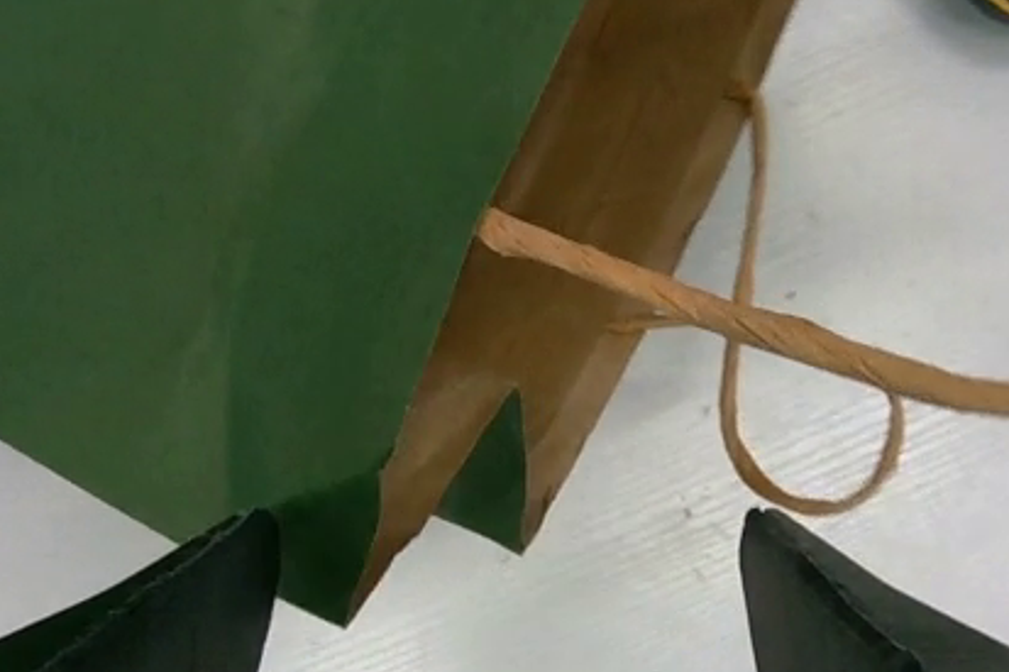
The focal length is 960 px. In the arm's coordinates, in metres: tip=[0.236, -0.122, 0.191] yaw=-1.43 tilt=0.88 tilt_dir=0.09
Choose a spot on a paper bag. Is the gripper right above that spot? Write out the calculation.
Paper bag: pixel (142, 89)
Where the gripper would land: (513, 453)
Offset right in the image ~ -0.065 m
Offset up in the image ~ 0.072 m
Image right, in the arm's axes = (cos(yaw), sin(yaw)) = (cos(-1.43), sin(-1.43)) = (0.140, -0.990)
Image up, in the arm's axes = (-sin(yaw), cos(yaw)) = (0.990, 0.140)
Move = offset right * image right + offset up * image up = -0.065 * (0.140, -0.990) + 0.072 * (0.990, 0.140) = (0.062, 0.074) m
New position = tip + move = (0.236, -0.122) + (0.062, 0.074) = (0.298, -0.048) m
Length of the move = sqrt(0.062**2 + 0.074**2) = 0.097 m
Lined up (within 0.02 m)? 0.097 >= 0.02, so no
